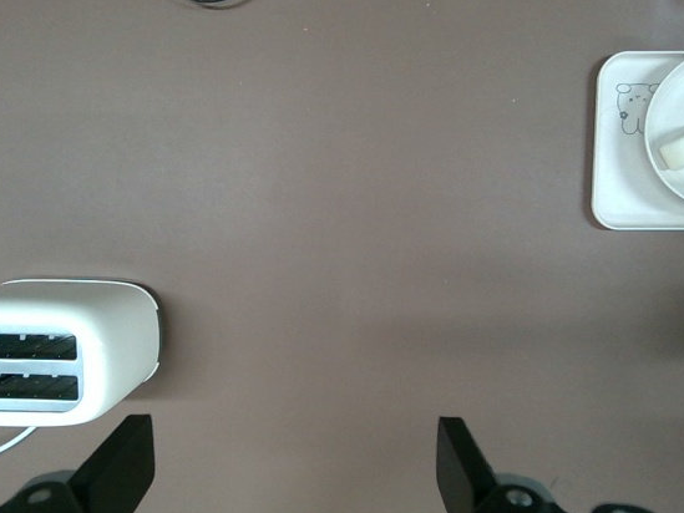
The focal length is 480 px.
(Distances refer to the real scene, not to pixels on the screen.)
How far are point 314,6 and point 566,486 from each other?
0.716 m

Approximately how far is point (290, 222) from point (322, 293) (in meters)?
0.101

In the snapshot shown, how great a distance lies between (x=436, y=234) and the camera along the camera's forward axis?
2.070 ft

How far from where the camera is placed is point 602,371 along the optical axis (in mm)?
652

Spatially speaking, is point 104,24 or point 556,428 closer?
point 104,24

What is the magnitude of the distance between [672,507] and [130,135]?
0.882 meters

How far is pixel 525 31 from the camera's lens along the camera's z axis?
0.617m

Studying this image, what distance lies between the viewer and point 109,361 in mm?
483

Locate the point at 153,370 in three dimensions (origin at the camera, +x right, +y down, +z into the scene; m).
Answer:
(-0.247, 0.149, 0.620)

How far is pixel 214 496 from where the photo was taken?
0.646 meters

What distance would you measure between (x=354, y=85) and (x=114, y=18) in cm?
31.4

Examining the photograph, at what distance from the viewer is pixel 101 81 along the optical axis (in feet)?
1.973

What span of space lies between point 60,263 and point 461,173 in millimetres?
535

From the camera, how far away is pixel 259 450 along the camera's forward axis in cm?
64.3

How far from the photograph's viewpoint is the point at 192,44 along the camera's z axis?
60.3 cm

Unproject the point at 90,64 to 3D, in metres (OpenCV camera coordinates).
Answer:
(-0.319, -0.244, 0.599)

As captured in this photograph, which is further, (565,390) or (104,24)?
(565,390)

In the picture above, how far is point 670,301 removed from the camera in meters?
0.649

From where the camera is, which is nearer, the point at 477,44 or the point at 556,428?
the point at 477,44

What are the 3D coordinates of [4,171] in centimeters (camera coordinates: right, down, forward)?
(-43.6, -11.0, 60.5)

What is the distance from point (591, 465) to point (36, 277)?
0.786 m
